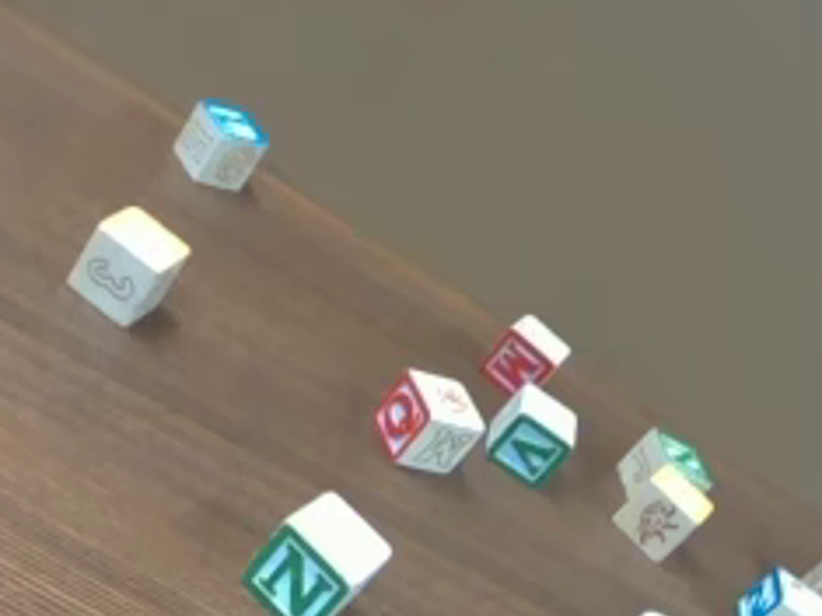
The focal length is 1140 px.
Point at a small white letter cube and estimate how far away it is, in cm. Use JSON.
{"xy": [131, 257], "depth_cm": 42.1}
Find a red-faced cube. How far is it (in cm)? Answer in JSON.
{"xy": [428, 414], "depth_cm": 45.7}
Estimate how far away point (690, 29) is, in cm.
56.8
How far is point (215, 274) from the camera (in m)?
0.50
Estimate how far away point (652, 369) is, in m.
0.66
